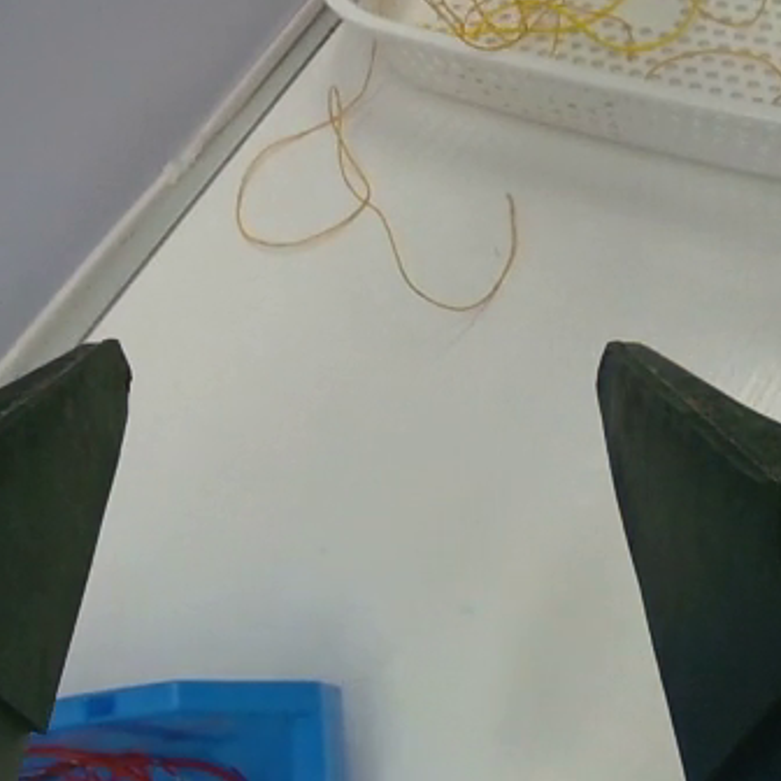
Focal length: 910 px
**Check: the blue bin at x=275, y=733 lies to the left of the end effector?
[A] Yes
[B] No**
A

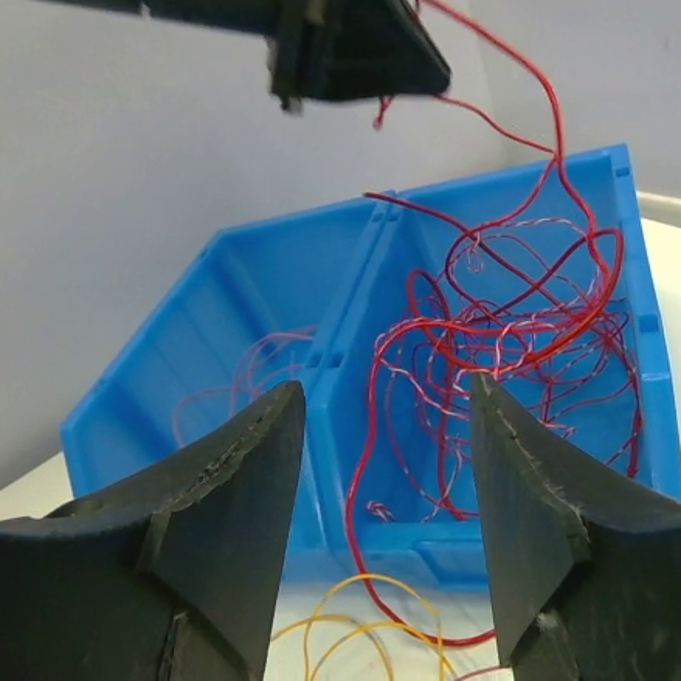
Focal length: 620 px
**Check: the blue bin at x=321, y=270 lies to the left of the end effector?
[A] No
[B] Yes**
B

